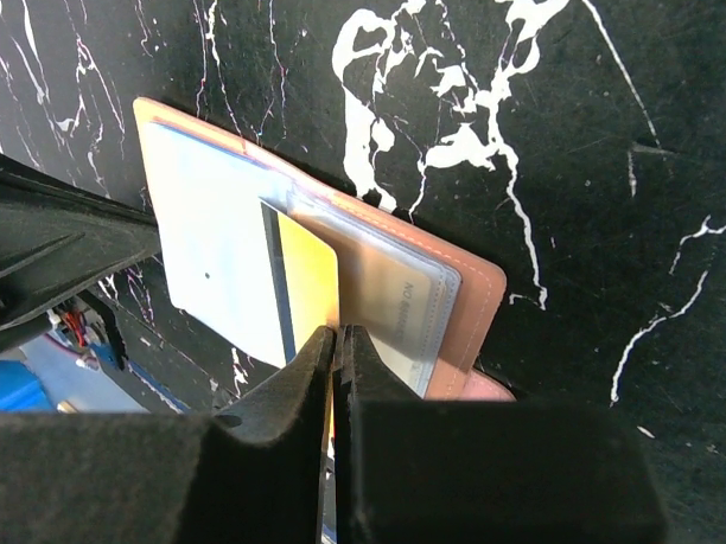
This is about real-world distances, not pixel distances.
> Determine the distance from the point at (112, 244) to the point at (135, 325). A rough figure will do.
0.14 m
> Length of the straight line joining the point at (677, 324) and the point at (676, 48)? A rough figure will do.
0.06 m
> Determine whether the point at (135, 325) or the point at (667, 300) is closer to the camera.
The point at (667, 300)
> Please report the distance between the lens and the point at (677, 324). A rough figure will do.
0.11 m
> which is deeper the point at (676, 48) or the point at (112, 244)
The point at (112, 244)
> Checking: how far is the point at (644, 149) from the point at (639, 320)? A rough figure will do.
0.04 m
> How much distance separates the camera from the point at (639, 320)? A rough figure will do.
0.11 m
